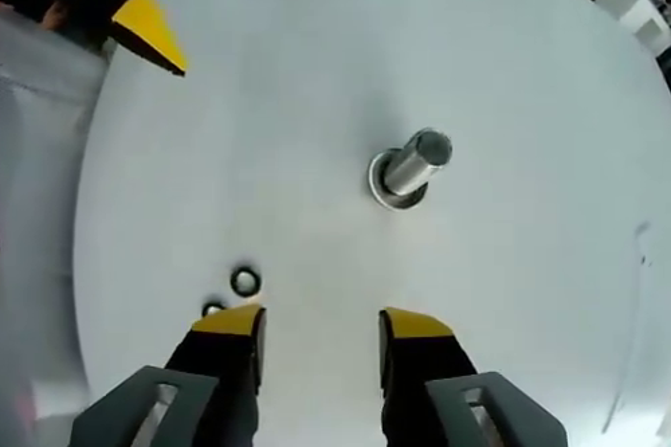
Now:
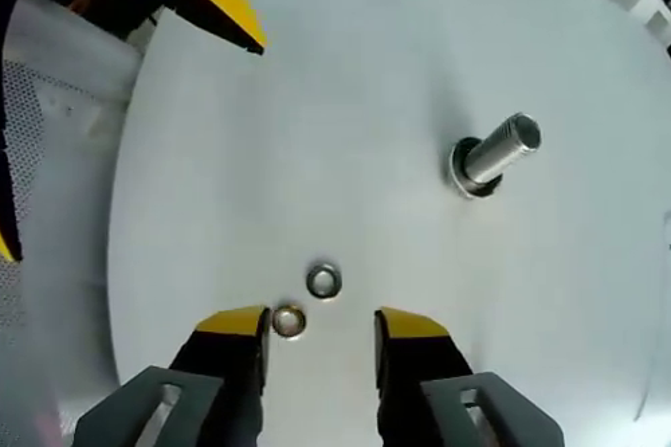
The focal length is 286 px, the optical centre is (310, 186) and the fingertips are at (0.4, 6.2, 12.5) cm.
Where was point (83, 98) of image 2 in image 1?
[55, 104]
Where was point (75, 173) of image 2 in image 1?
[47, 173]
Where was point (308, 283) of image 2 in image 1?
[232, 282]
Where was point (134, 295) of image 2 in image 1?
[95, 288]
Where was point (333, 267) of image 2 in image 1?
[255, 268]
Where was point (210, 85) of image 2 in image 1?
[161, 95]
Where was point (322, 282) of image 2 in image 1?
[244, 282]
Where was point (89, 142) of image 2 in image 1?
[59, 145]
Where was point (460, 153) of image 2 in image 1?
[380, 166]
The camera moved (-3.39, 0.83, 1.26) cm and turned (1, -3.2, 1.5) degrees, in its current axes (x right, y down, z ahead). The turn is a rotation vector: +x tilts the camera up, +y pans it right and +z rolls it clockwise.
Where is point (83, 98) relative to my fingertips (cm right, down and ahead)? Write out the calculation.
Same point in image 1: (55, 104)
Lens distortion: too large to triangulate
Estimated depth ≈ 16.5 cm
Right of the camera ≈ -17.9 cm
Down from the camera ≈ -7.0 cm
Offset = (right, down, depth) − fingertips = (-17.9, -7.0, 16.5) − (0.4, 6.2, 12.5) = (-18.3, -13.2, 4.0) cm
Between the fingers? no
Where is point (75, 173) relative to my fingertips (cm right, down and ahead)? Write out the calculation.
Same point in image 1: (47, 173)
Lens distortion: too large to triangulate
Estimated depth ≈ 16.0 cm
Right of the camera ≈ -17.5 cm
Down from the camera ≈ -1.0 cm
Offset = (right, down, depth) − fingertips = (-17.5, -1.0, 16.0) − (0.4, 6.2, 12.5) = (-17.9, -7.2, 3.5) cm
Between the fingers? no
